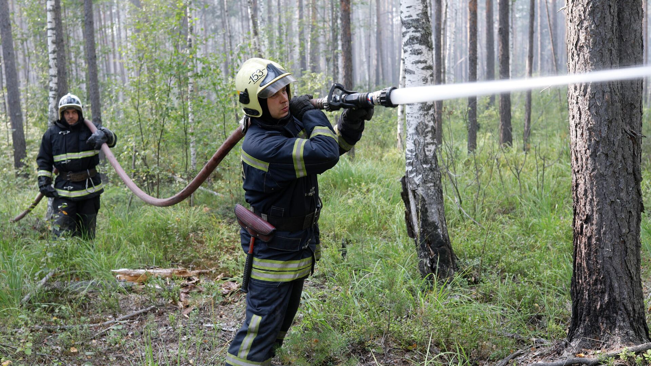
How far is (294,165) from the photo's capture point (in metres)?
2.63

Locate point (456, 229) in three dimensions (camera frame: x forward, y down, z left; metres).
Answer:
(5.28, 0.54, -1.53)

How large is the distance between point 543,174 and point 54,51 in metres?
9.30

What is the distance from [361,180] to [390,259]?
292cm

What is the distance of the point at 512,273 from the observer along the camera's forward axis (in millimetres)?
4348

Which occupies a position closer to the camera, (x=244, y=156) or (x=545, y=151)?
(x=244, y=156)

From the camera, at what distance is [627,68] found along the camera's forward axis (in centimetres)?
263

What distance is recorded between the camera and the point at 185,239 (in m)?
5.93

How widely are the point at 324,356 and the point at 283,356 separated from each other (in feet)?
0.98

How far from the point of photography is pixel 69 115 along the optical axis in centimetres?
572

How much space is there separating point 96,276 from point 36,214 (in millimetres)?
3344

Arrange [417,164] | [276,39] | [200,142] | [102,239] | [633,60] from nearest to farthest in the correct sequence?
[633,60] < [417,164] < [102,239] < [200,142] < [276,39]

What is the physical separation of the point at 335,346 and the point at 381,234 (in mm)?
2570

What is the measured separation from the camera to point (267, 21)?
33.4 m

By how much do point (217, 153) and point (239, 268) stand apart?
1.91 meters

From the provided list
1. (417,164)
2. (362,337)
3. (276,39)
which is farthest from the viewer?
(276,39)

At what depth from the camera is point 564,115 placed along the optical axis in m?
12.5

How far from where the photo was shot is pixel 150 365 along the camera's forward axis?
122 inches

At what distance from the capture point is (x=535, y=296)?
3879 mm

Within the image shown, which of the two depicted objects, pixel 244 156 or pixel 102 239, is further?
pixel 102 239

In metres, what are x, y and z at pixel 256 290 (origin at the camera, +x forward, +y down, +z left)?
(2.88, 0.68, 0.44)

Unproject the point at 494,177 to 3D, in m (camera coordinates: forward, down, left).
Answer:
(7.26, -0.10, -2.72)
